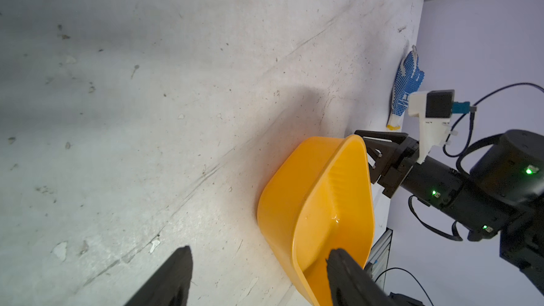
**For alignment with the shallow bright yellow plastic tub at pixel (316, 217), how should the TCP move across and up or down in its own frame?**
right: 0.085 metres / down: 0.163 metres

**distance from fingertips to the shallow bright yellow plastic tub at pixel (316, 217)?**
0.260 metres

